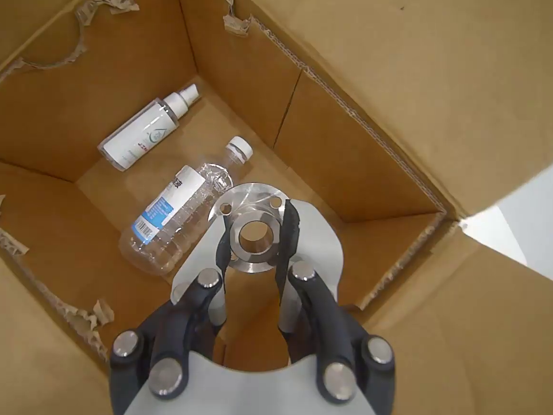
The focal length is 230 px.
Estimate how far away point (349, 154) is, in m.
0.181
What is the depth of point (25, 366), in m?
0.121
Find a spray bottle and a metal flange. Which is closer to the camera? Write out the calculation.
Spray bottle: at (142, 130), depth: about 26.5 cm
Metal flange: at (246, 197), depth: about 12.5 cm
Compare the depths: 12.5 < 26.5
Closer to the camera: metal flange
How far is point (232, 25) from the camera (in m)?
0.166
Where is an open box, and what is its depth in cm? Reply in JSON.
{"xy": [343, 144], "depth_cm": 17.8}
